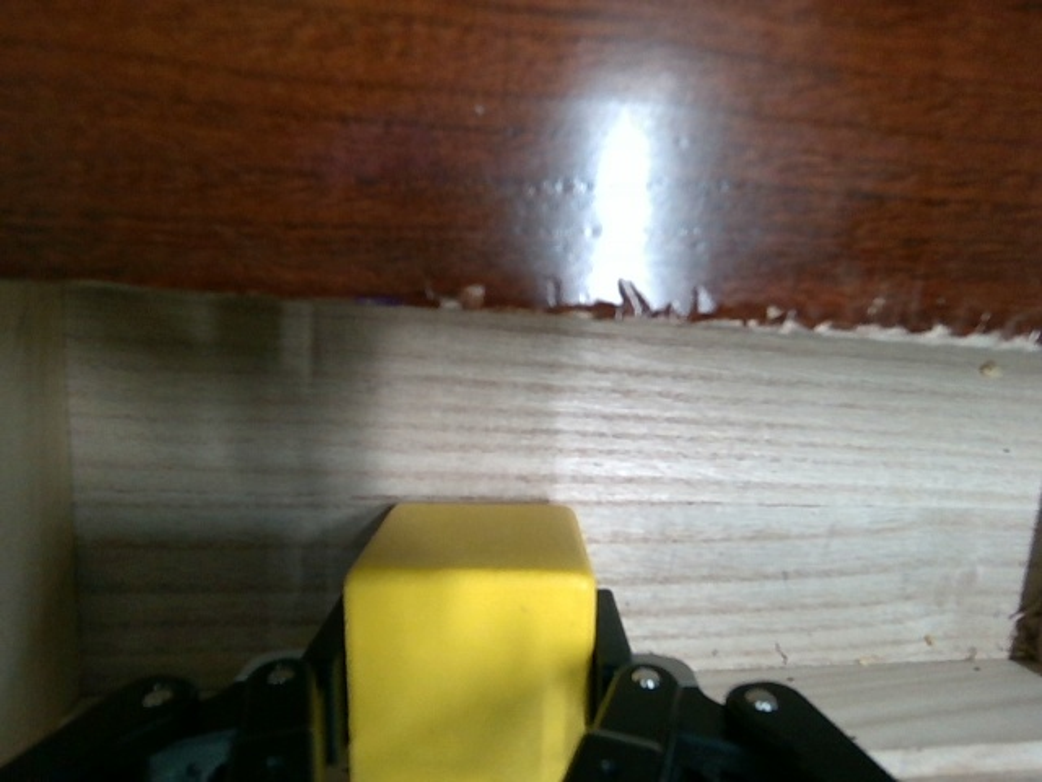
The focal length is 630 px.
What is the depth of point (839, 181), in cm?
9.3
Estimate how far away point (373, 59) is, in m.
0.082
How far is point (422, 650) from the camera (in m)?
0.129
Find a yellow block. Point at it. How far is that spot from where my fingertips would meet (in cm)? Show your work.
Where the fingertips would meet: at (483, 623), depth ≈ 16.4 cm
Yellow block: at (472, 598), depth ≈ 12.8 cm
Ahead = object depth - fingertip depth = 12.8 - 16.4 = -3.6 cm
Right of the fingertips ≈ 0.0 cm
Down from the fingertips ≈ -1.8 cm
Total distance = √(ahead² + right² + down²) = √((-3.6)² + 0.0² + (-1.8)²) = 4.0 cm
